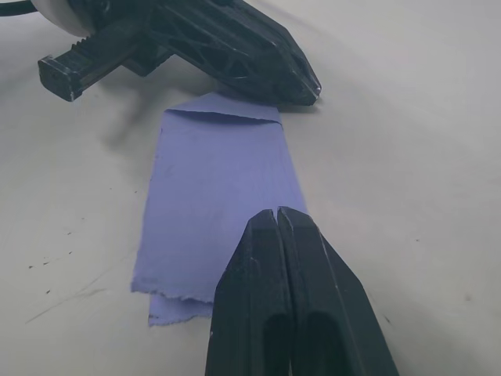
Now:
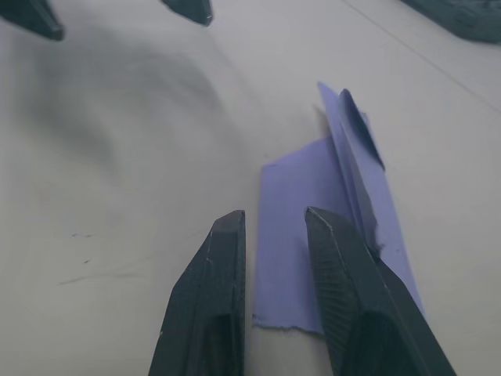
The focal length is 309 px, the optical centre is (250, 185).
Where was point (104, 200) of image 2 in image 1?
[50, 221]
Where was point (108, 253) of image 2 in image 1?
[64, 273]
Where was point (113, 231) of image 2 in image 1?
[66, 249]
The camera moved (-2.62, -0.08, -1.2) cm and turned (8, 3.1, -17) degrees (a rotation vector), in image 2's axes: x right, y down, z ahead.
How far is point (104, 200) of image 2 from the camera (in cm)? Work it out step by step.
In image 1: (50, 221)
Lens distortion: small
Without the rotation = (50, 221) rotated by (-8, -3.1, 17) degrees = (14, 201)
Shift in x = 14 - 104 = -90 px
Pixels from centre = 14 - 250 = -236 px
Depth = (focal length * move right - pixels from centre * move ahead) / shift = (309 * (-2.62) - (-236) * (-1.2)) / (-90) = (-809.58 - 283.2) / (-90) = -1092.78 / (-90) = 12.1 cm
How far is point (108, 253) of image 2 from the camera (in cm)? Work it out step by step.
In image 1: (64, 273)
Lens distortion: small
Without the rotation = (64, 273) rotated by (-8, -3.1, 17) degrees = (7, 259)
Shift in x = 7 - 108 = -101 px
Pixels from centre = 7 - 250 = -243 px
Depth = (focal length * move right - pixels from centre * move ahead) / shift = (309 * (-2.62) - (-243) * (-1.2)) / (-101) = (-809.58 - 291.6) / (-101) = -1101.18 / (-101) = 10.9 cm
